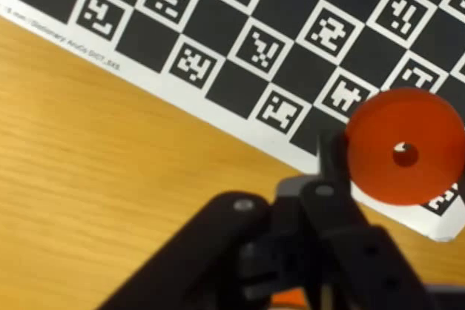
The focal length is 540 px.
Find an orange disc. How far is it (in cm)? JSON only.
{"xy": [408, 144], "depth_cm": 16.5}
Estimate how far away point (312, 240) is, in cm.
11.2
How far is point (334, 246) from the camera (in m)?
0.10
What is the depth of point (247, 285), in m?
0.12
